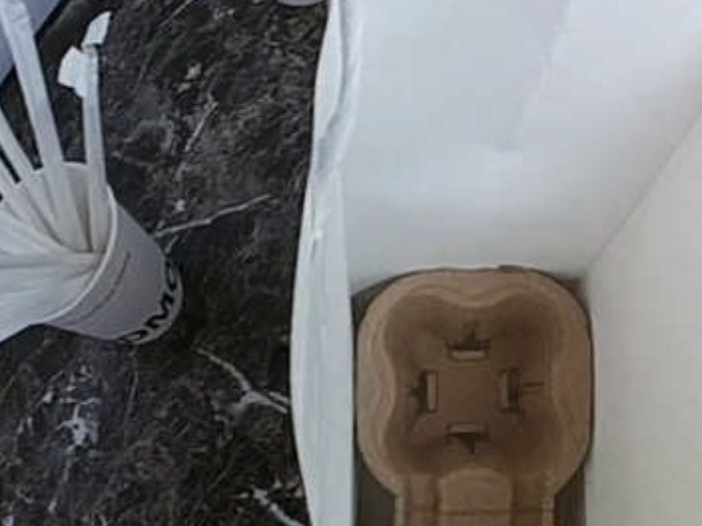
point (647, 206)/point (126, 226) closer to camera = point (647, 206)
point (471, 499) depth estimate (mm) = 229
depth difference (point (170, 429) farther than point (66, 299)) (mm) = 85
